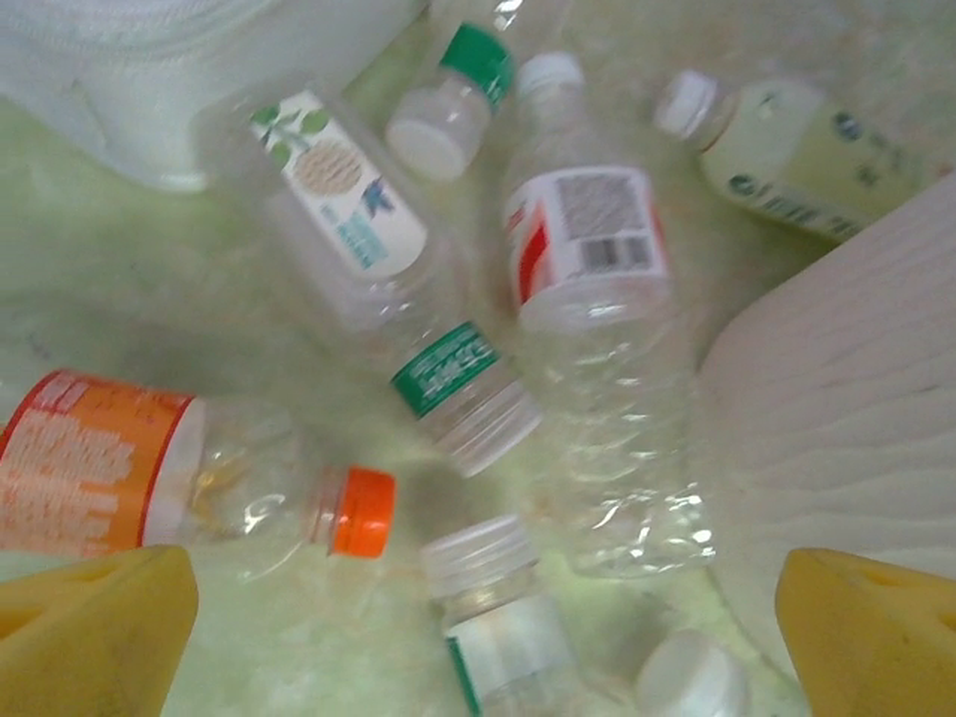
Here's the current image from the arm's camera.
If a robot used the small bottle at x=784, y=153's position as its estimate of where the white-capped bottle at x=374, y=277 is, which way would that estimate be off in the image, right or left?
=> Right.
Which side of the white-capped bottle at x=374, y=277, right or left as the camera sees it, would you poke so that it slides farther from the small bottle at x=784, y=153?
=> Right.
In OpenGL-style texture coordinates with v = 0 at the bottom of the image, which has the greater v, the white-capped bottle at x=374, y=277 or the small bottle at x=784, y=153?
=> The small bottle.
